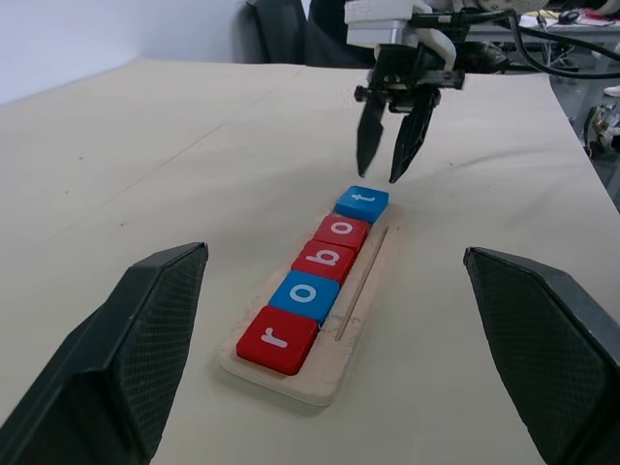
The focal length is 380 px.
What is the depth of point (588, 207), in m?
0.30
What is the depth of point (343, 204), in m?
0.28
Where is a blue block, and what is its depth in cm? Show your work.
Pixel: (304, 294)
Edges: (280, 285), (332, 304)
Size in the image = sqrt((332 - 280)^2 + (304 - 285)^2) = 55 px
Real size ≈ 3.0 cm
Depth = focal length * real size / size in the image = 380 * 3.0 / 55 = 20.7 cm
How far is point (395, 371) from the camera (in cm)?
18.5
